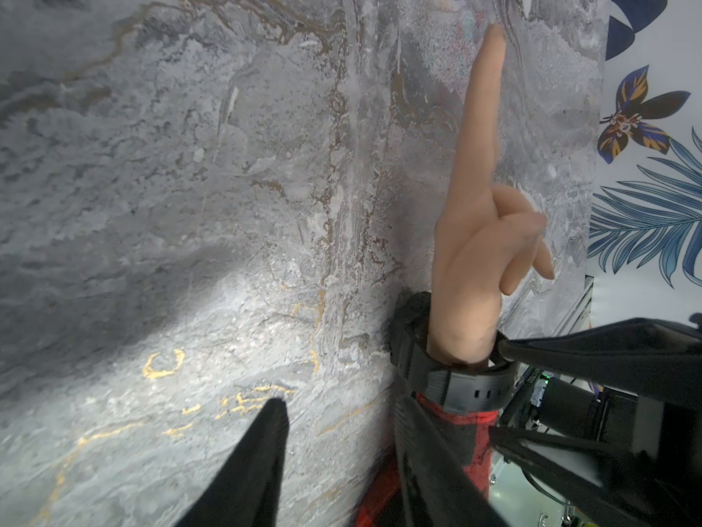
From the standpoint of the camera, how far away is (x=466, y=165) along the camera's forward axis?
16.7 centimetres

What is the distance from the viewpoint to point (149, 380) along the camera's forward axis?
0.113 metres

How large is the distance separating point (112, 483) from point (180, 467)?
0.076ft

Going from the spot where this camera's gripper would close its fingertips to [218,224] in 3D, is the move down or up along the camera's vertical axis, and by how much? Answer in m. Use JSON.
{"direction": "up", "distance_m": 0.061}

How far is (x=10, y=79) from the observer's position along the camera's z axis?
0.076 metres

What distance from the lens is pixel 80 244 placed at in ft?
0.302

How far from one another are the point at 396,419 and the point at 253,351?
0.073 meters

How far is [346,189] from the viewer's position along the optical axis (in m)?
0.158

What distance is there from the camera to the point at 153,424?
0.117m

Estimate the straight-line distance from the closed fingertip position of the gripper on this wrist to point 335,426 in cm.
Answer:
10.0

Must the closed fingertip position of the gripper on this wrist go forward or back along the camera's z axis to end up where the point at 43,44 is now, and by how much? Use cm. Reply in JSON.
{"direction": "back", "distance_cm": 1.9}

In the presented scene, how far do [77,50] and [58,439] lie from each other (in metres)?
0.117

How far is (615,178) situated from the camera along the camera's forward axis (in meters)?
0.526

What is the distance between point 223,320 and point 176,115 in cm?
7.7

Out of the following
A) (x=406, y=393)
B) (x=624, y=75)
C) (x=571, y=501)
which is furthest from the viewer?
(x=624, y=75)

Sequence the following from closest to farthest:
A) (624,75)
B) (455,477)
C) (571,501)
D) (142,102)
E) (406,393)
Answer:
(455,477) < (142,102) < (571,501) < (406,393) < (624,75)

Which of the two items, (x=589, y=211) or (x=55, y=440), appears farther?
(x=589, y=211)

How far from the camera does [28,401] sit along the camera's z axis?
0.301 feet

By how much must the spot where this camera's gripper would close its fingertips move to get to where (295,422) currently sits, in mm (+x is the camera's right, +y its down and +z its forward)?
(-28, 35, 66)

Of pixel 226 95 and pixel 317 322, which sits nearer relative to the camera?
pixel 226 95

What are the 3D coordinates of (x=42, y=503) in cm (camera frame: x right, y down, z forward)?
(-10.3, 7.5, 9.9)

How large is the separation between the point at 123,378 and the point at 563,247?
1.683 feet

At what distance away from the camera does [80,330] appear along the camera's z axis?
0.317ft

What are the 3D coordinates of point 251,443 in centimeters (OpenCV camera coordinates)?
(-2.5, 4.2, 7.4)

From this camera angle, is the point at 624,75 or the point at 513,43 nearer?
the point at 513,43

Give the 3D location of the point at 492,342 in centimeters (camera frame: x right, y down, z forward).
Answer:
(8.5, 4.4, 18.3)
